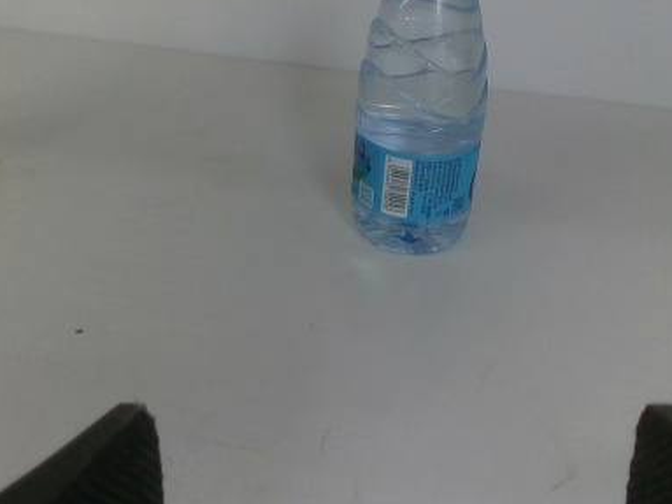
(1) Quick one: depth of the spot at x=99, y=27 in centimetres? Number only.
Solution: 65.5
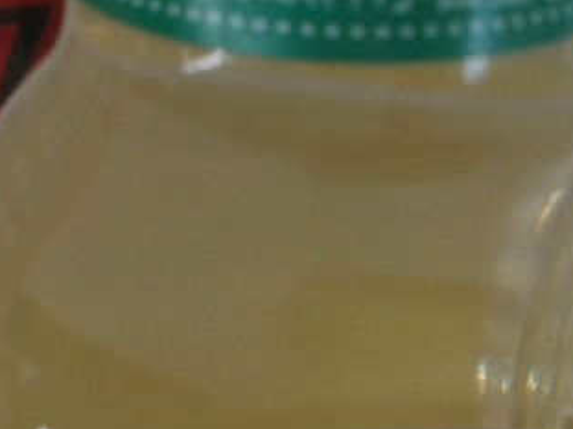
(2) Quick one: depth of the spot at x=188, y=422 in centimetres? Number only.
Solution: 17.3
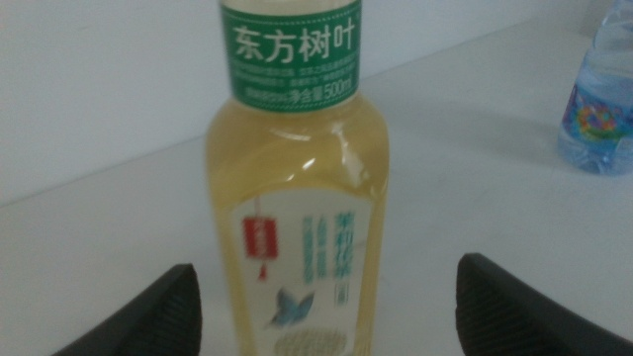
(3) Quick one: depth of the tea bottle near x=297, y=198 in centimetres? Number only.
Solution: 13.1
